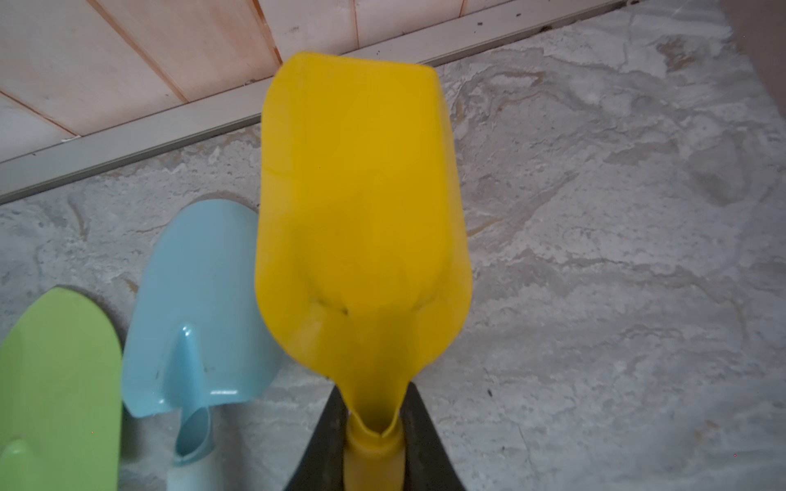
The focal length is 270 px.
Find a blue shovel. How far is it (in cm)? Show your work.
Position in the image: (199, 305)
Endpoints: (129, 327), (280, 366)
Size in pixels = √((280 − 129)² + (366 − 327)²) = 156 px
Real size ≈ 6.7 cm
Distance from the camera = focal length × real size / size in pixels = 270 × 6.7 / 156 = 11.6 cm
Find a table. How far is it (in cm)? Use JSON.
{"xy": [596, 254], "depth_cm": 13.1}
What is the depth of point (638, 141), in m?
0.141
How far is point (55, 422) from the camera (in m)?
0.115
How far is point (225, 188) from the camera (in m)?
0.142
